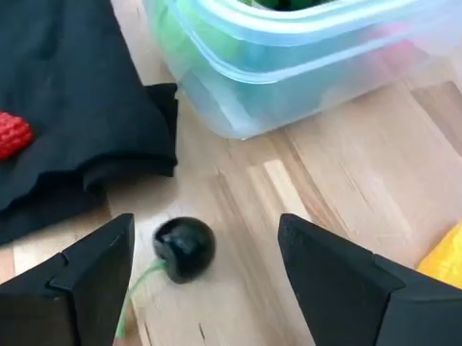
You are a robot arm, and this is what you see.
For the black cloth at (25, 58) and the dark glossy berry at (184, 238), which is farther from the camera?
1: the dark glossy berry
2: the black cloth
2
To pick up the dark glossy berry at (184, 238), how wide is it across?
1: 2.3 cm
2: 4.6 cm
1
